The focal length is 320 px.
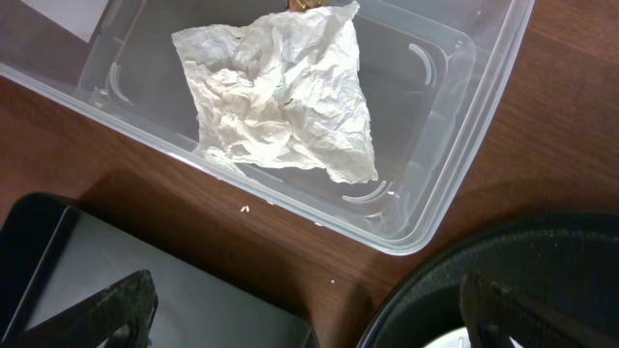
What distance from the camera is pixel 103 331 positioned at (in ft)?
0.236

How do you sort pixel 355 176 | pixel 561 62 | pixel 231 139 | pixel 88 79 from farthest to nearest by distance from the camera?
pixel 88 79, pixel 561 62, pixel 231 139, pixel 355 176

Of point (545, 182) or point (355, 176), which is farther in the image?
point (545, 182)

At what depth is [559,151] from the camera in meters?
0.260

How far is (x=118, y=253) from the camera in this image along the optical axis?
0.282m

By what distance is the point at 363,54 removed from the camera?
27.6cm

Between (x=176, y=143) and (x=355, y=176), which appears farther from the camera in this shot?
(x=176, y=143)

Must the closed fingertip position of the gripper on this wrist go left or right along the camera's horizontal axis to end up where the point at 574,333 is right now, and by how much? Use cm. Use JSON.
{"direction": "right", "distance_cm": 5.1}

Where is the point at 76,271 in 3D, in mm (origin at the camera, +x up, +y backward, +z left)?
(-88, -284, 214)

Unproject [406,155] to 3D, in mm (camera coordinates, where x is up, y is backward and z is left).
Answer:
(16, -264, -81)

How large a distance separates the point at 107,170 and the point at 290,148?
0.181 meters

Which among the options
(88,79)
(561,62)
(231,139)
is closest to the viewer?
(231,139)

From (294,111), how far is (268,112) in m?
0.021

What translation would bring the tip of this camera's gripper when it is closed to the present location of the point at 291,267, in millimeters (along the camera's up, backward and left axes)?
(-46, -175, 16)

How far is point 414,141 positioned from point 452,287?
0.123 m

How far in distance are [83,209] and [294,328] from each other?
0.222m

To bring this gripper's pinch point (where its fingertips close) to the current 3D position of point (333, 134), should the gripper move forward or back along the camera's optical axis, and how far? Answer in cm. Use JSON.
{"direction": "forward", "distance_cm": 13.1}

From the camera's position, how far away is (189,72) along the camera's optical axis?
0.907 feet

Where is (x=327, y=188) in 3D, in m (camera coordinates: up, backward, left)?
(-0.012, -0.267, -0.014)

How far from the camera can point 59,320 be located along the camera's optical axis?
0.064 meters

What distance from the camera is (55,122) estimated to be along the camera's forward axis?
0.993 ft

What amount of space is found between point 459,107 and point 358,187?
0.106 meters

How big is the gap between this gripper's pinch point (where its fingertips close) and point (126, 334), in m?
0.050

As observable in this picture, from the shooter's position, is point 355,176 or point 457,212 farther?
point 457,212

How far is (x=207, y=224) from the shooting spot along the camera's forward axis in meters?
0.280

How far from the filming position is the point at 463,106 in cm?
25.3

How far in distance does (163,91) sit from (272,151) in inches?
5.16
